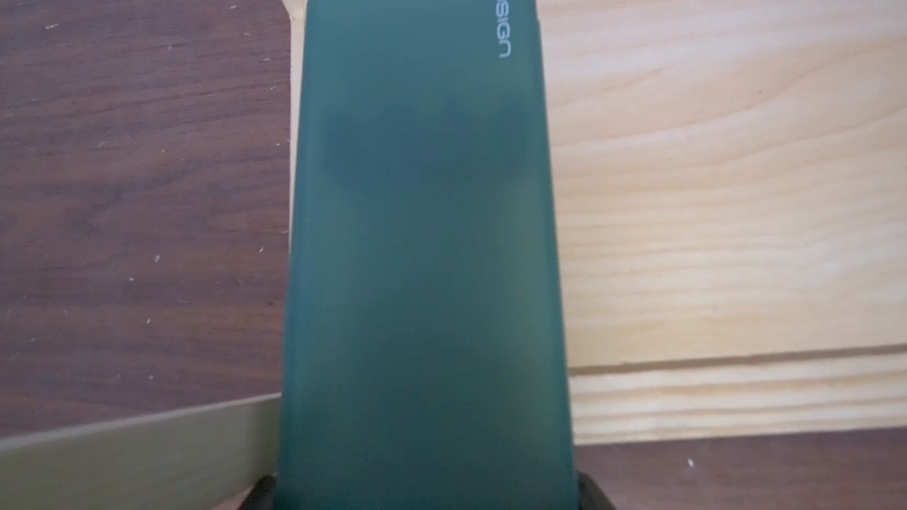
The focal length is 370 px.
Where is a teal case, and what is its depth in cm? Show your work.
Position in the image: (406, 133)
Endpoints: (291, 260), (557, 260)
Size in the image = 557 - 291 = 266 px
Actual size ≈ 6.7 cm
Depth = focal length · actual size / size in the image = 370 · 6.7 / 266 = 9.3 cm
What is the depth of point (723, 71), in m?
0.139
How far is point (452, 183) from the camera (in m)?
0.096
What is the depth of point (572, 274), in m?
0.131
